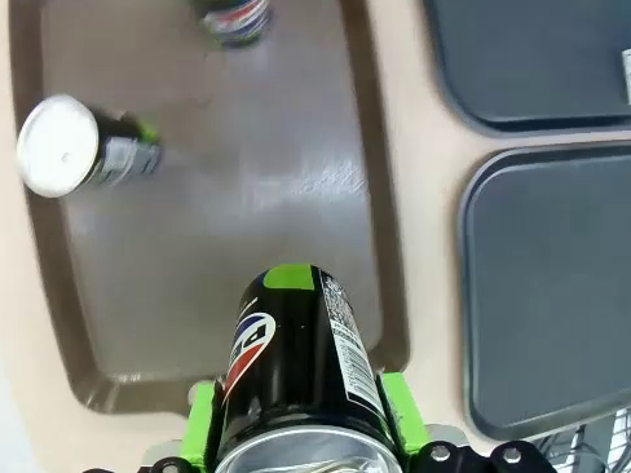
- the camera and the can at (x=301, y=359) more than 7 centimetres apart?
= yes
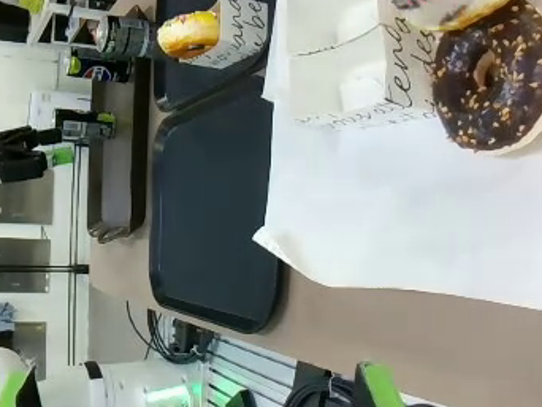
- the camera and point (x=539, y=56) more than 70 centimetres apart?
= no
